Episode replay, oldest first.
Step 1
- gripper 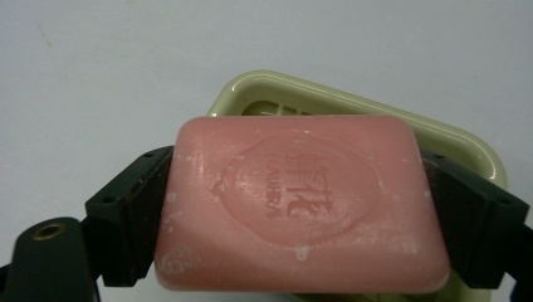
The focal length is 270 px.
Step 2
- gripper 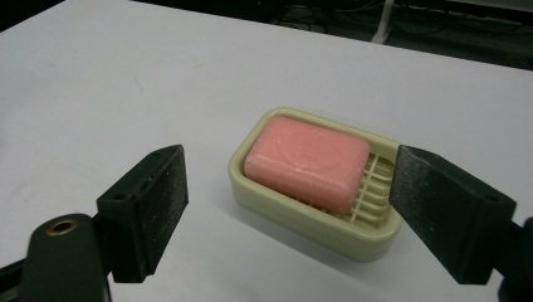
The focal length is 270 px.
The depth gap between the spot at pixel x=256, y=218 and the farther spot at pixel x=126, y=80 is 4.9 in.
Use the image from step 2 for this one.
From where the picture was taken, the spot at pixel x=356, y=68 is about 12.3 in away.
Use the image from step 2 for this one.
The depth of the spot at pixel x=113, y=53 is 14.7 in.
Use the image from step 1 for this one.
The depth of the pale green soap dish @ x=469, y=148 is 4.2 in.
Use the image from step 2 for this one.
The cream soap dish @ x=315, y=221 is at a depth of 6.8 in.
